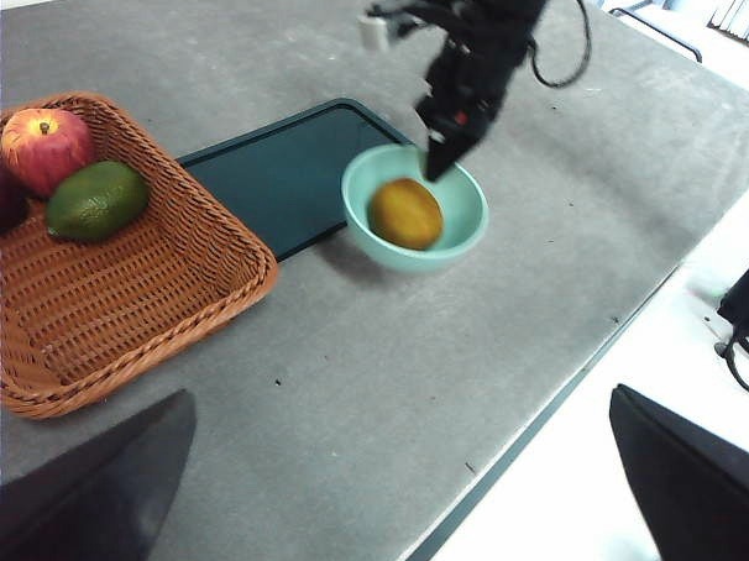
Along the gripper's pointing direction, how far is the fingertip plane from the bowl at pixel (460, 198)? Round it.
around 41 centimeters
sideways offset the wicker basket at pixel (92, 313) vs gripper
Round it.
left by 24 centimeters
Should the hand be moved left or right to match up with the green fruit at pixel (105, 193)?
left
my fingertips and the orange-yellow fruit at pixel (404, 214), less than 27 centimeters apart?
no
How far across, left or right, is the bowl from the jaws? Round it.
right by 5 centimeters
What's the approach distance from the fingertips to the wicker basket? Round it.
around 28 centimeters
